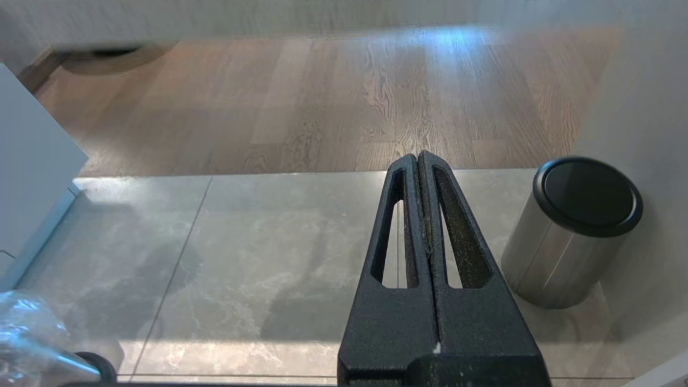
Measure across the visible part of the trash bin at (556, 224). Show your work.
Actual size ≈ 18.6 cm
Endpoints: (525, 203), (610, 261)
Size in the image = √((610 − 525)² + (261 − 203)²) = 103 px
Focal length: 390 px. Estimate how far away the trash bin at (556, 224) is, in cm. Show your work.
Depth = focal length × actual size / size in the image = 390 × 18.6 / 103 = 70.4 cm
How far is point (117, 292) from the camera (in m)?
0.91
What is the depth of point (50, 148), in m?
0.95
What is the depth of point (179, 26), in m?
0.20
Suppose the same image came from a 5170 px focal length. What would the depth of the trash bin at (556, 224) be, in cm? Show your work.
Depth = focal length × actual size / size in the image = 5170 × 18.6 / 103 = 933.6 cm
